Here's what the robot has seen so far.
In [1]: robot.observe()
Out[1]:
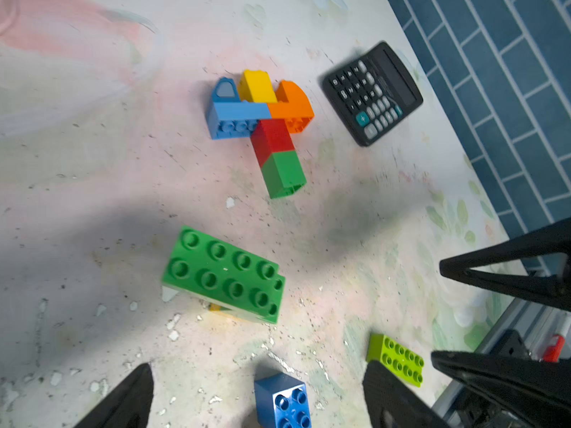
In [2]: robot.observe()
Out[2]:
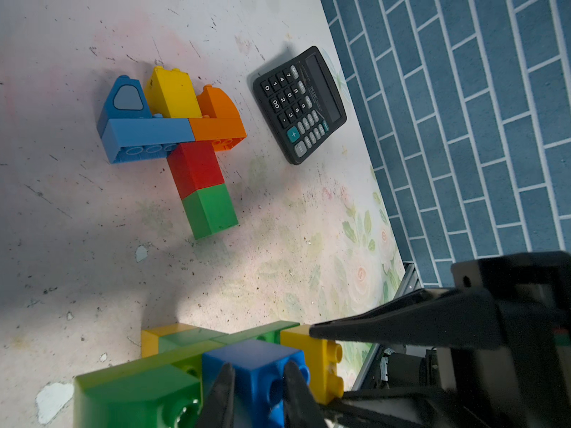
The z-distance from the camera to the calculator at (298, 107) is 358 millimeters.
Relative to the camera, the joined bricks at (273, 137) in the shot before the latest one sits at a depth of 267 millimeters.
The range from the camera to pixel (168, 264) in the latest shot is 196 millimeters.
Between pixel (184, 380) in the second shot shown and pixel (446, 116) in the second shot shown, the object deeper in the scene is pixel (446, 116) in the second shot shown.
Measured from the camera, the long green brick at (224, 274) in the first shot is 131 millimeters away.
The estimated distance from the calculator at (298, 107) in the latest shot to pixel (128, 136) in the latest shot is 250 millimeters.
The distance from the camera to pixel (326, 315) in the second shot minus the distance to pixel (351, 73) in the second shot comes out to -266 millimeters.
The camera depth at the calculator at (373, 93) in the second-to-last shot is 403 millimeters.
